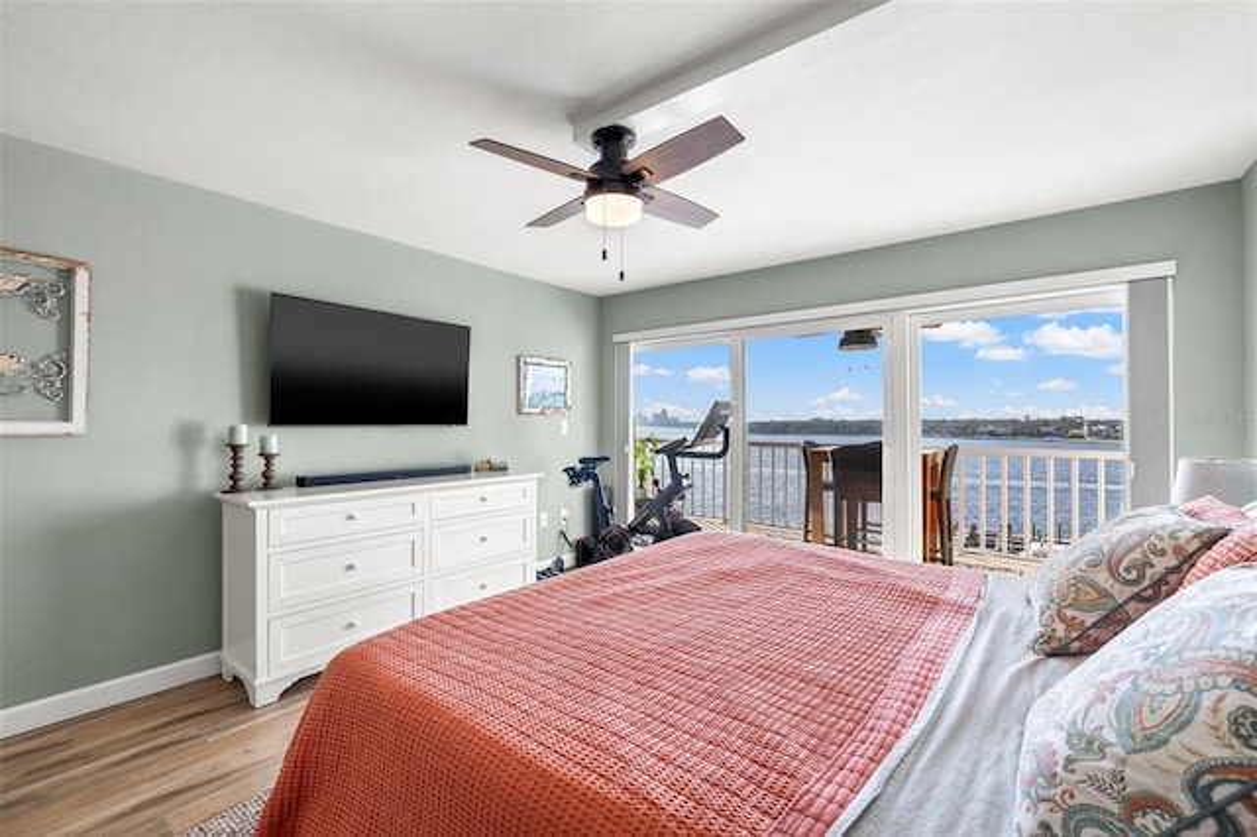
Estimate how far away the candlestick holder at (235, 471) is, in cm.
271.7
